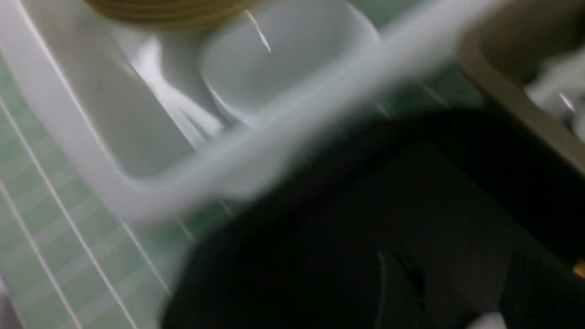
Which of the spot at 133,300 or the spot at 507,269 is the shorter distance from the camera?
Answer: the spot at 507,269
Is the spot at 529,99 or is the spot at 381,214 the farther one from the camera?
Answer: the spot at 381,214
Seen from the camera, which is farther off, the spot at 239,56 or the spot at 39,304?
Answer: the spot at 39,304
